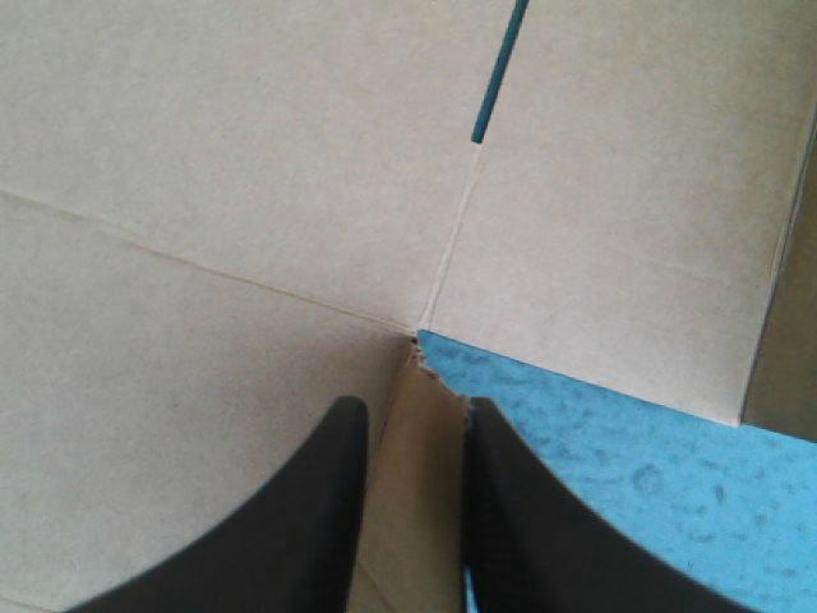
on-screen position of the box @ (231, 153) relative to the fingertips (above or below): Above.
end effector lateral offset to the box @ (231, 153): Left by 5 cm.
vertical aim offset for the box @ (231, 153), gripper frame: Up by 4 cm.
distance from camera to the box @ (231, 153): 18 cm.
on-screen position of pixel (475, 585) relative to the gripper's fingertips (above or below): Below.
